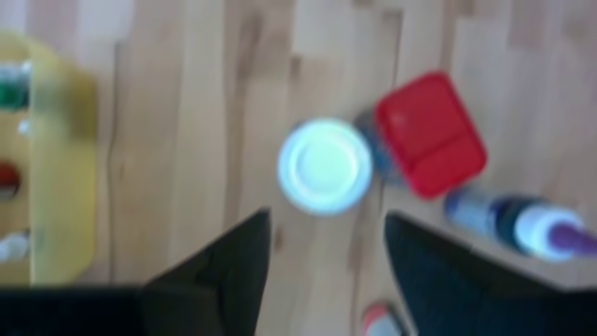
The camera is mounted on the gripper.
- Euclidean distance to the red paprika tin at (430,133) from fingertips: 96 millimeters
